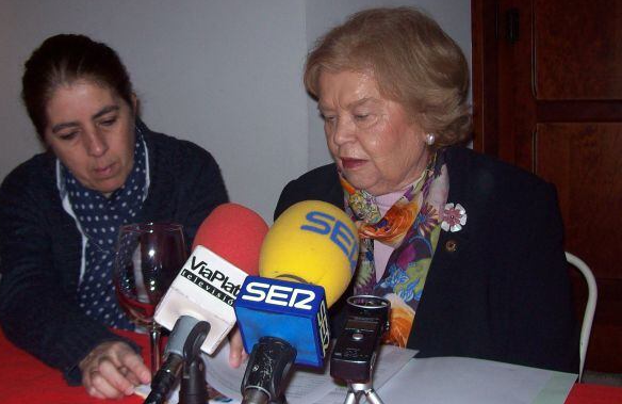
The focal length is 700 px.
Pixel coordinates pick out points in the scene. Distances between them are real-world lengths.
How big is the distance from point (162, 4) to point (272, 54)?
0.49 metres

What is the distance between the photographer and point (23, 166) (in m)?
1.82

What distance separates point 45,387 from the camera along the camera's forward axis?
3.77 ft

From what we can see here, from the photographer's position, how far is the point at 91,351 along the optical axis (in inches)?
46.7

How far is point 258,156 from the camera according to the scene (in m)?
2.37

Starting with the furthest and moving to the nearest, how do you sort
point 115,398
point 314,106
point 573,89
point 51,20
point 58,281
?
point 573,89
point 51,20
point 314,106
point 58,281
point 115,398

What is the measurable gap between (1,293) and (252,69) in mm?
1168

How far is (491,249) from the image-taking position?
1.68 meters

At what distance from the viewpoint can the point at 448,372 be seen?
1.12 meters

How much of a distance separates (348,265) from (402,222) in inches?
36.1

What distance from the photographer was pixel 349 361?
2.23 feet

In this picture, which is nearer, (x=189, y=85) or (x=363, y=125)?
(x=363, y=125)

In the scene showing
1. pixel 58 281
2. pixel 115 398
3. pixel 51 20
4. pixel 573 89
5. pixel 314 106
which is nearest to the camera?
pixel 115 398

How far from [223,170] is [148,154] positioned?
1.88ft

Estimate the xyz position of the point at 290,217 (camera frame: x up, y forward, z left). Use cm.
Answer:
(-2, 88, 3)

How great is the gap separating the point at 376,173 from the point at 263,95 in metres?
0.75

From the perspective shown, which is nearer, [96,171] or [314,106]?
[96,171]

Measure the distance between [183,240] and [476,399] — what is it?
0.48m

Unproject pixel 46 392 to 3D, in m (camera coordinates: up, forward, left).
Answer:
(-0.31, 1.12, 0.43)

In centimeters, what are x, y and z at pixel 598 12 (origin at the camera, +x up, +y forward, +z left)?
(89, 333, -134)

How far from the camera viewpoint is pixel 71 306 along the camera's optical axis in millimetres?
1408

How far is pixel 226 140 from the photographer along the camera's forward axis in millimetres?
2419
